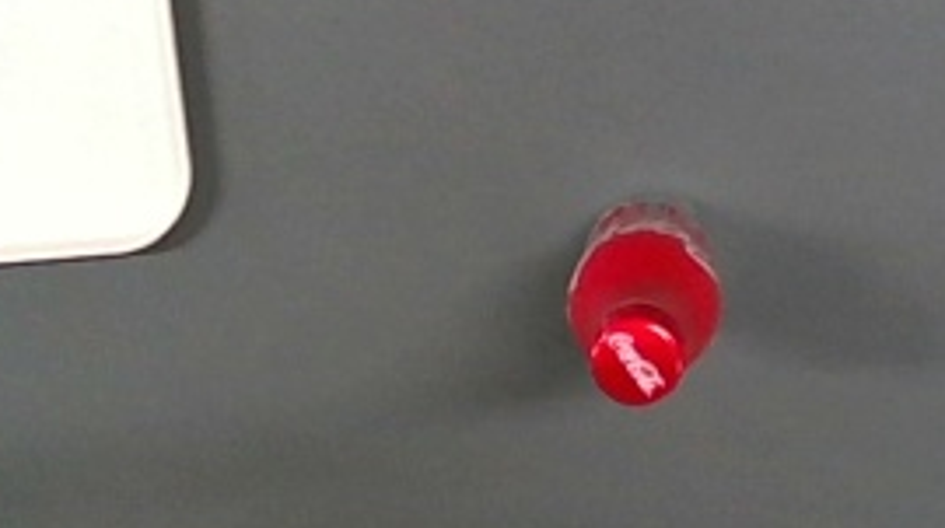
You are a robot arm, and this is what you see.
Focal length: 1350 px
Let's figure out how wide the red cap is. I need it in cm.
2.8 cm
